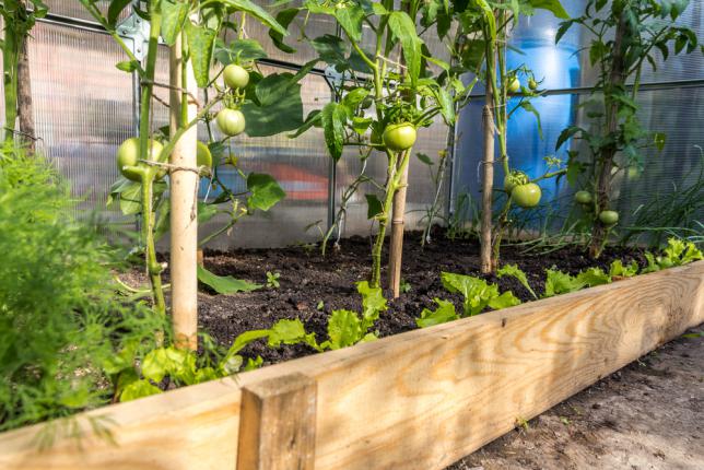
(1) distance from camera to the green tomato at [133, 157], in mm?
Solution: 983mm
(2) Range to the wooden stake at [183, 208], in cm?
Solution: 99.1cm
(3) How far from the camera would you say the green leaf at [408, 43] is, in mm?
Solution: 1153mm
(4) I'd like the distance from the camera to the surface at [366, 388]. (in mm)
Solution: 1009mm
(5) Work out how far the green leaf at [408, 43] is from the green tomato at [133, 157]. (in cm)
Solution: 46.1cm
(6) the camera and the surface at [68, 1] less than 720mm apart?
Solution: no
